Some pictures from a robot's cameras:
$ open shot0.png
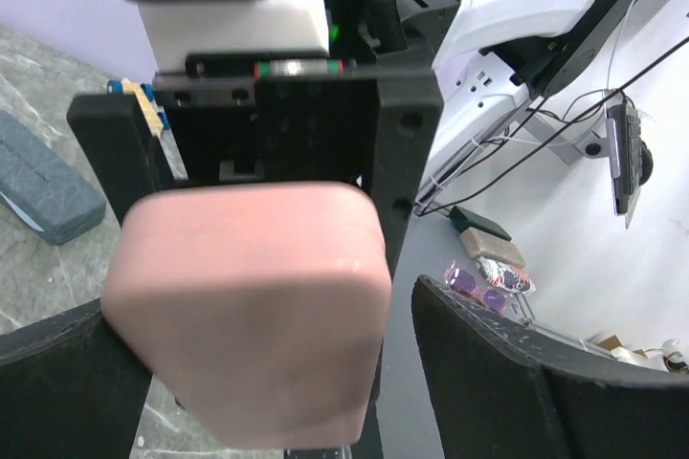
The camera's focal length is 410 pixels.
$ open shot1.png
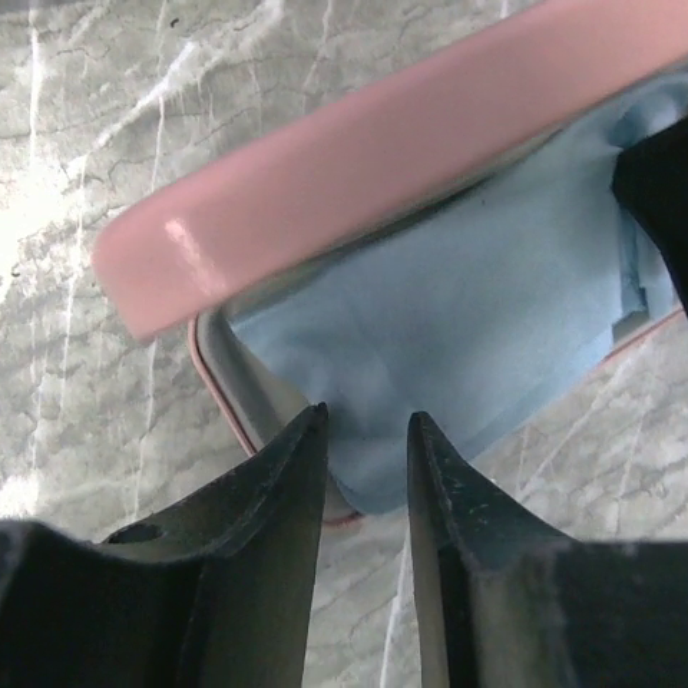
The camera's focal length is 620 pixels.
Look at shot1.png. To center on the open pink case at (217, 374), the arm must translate left.
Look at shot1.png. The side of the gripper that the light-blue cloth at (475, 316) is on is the right.
